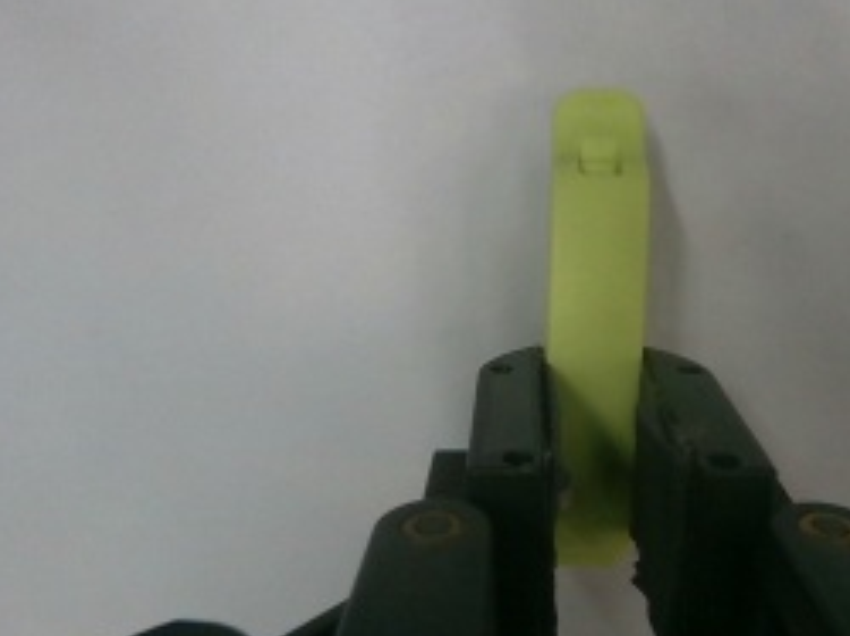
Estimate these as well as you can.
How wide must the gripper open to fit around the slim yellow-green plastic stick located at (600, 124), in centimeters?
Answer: 1.1
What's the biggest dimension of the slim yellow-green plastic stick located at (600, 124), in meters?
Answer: 0.057
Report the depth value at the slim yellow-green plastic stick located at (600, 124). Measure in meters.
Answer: 0.086
